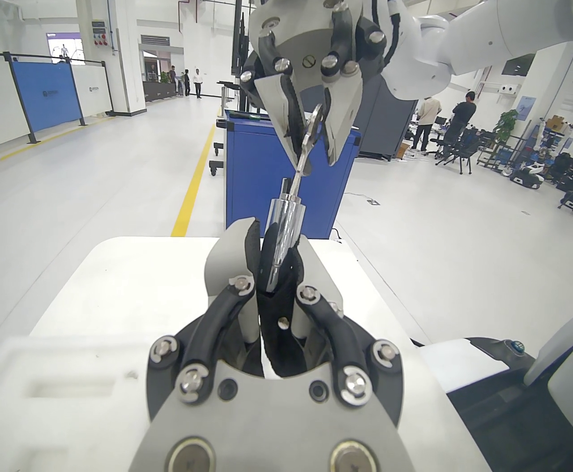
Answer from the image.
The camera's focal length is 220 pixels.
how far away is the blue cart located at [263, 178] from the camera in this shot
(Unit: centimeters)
102.7
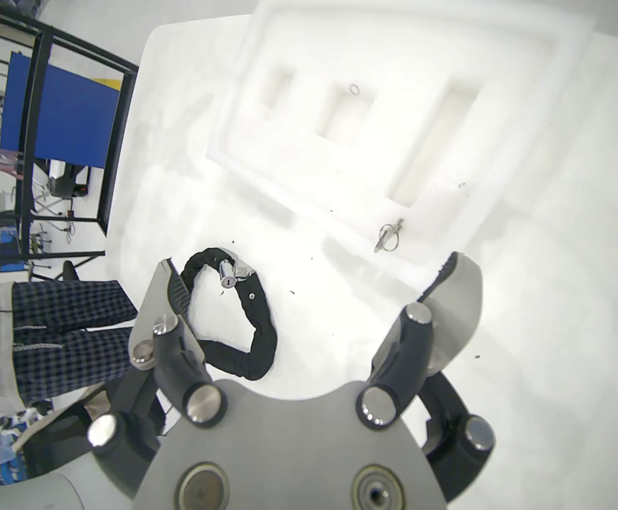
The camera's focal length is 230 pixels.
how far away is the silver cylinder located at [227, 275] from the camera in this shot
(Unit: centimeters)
29.3
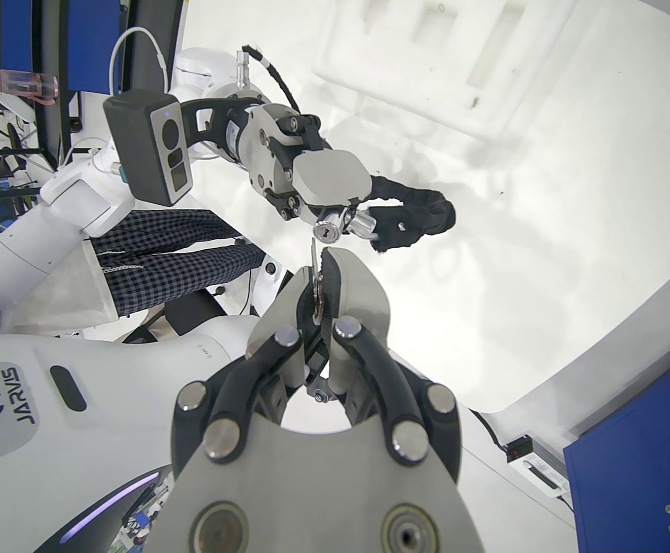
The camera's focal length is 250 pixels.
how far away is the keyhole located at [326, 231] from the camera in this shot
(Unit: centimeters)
16.6
